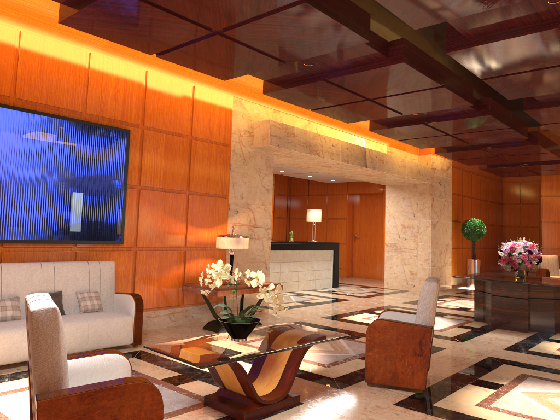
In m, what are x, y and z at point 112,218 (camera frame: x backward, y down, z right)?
(-5.97, 0.34, -2.07)

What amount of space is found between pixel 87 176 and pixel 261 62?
96.9 inches

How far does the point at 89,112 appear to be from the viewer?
5846 mm

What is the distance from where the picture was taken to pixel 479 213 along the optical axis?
52.1 feet

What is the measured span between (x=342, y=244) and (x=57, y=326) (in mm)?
13712

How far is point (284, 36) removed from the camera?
4.81m

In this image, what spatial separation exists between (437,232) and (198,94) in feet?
26.1

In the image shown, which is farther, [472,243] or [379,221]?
[379,221]

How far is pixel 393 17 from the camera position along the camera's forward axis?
626cm

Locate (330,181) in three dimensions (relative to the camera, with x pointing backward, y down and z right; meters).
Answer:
(-14.49, -0.28, 1.51)

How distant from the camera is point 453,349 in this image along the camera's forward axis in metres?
5.90

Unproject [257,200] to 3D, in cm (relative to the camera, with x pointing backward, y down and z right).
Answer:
(-806, 17, -38)

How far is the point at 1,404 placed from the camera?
3589mm

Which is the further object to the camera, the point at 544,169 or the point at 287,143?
the point at 544,169

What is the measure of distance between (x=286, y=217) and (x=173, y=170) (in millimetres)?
10583

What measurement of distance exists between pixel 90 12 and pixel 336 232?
12.2 meters

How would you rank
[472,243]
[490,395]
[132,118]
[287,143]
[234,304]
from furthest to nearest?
1. [472,243]
2. [287,143]
3. [234,304]
4. [132,118]
5. [490,395]

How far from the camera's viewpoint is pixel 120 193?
6.07 metres

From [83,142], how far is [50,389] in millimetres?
4020

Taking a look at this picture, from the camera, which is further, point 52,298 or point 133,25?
point 52,298

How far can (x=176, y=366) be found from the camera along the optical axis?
4.75m

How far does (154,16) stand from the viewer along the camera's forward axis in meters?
4.47

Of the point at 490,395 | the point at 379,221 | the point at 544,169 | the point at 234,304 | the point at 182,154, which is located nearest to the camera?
the point at 490,395
